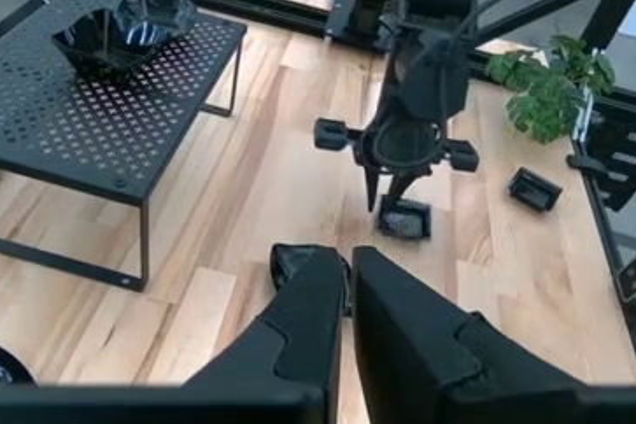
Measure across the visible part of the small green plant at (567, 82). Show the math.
Real span: about 16.7 cm
Endpoints: (506, 105), (611, 66)
Span in pixels = sqrt((611 - 506)^2 + (105 - 66)^2) = 112 px
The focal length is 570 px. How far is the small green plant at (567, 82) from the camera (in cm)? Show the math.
Distance from the camera = focal length * real span / span in pixels = 570 * 16.7 / 112 = 85.0 cm
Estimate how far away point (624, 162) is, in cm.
99.2
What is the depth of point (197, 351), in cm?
50.2
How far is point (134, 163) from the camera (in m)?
0.467
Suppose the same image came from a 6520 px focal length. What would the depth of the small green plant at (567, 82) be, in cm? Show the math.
Distance from the camera = focal length * real span / span in pixels = 6520 * 16.7 / 112 = 972.2 cm
